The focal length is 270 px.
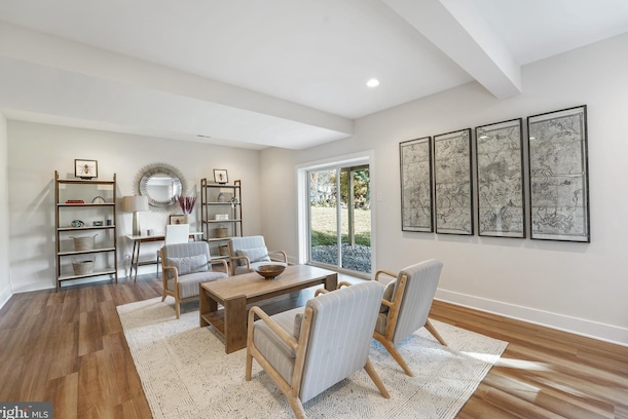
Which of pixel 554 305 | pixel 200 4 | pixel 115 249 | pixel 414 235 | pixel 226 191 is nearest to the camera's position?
pixel 200 4

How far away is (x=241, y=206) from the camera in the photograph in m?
6.36

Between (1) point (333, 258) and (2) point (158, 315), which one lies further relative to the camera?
(1) point (333, 258)

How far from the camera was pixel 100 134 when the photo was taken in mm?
4855

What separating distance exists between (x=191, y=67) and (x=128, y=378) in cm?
280

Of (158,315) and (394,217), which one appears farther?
(394,217)

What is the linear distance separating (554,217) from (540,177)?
42cm

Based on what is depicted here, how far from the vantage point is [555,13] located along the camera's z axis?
2145 millimetres

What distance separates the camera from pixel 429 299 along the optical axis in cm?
235

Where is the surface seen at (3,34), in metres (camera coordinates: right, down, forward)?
(-2.33, -1.32, 1.99)

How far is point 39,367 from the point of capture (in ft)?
7.16

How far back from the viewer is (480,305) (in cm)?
326

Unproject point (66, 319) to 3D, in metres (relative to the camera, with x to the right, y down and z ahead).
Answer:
(-2.86, 1.27, 3.12)

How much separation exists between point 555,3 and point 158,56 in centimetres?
330

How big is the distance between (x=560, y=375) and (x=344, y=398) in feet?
5.40

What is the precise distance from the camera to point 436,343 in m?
2.55

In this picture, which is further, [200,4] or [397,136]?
[397,136]

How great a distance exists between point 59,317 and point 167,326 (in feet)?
4.76

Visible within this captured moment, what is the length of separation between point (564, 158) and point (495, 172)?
0.57m

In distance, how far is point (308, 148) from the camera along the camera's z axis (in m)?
5.52

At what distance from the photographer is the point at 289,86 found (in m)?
3.25

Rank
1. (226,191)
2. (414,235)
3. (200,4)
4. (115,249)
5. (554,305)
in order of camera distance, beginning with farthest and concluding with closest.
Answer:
(226,191) → (115,249) → (414,235) → (554,305) → (200,4)

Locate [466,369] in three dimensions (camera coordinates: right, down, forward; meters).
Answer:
(1.18, 1.24, 2.16)
